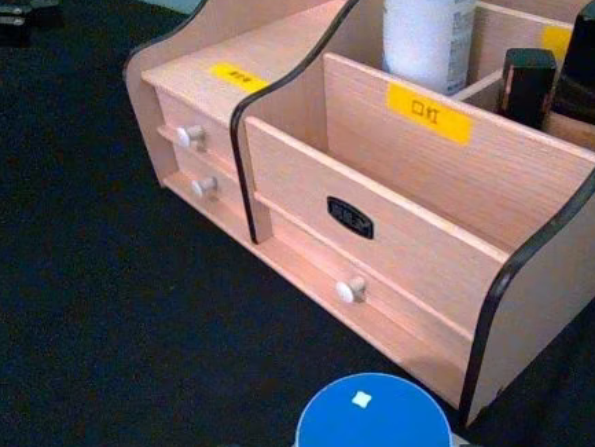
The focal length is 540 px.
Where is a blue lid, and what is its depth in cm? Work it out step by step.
Position in the image: (374, 440)
Edges: (297, 443), (450, 443)
Apparent span = 450 - 297 = 153 px
Physical span ~ 5.1 cm
Depth = focal length * physical span / apparent span = 540 * 5.1 / 153 = 18.0 cm
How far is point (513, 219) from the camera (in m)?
0.251
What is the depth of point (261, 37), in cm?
36.9
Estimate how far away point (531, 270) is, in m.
0.192
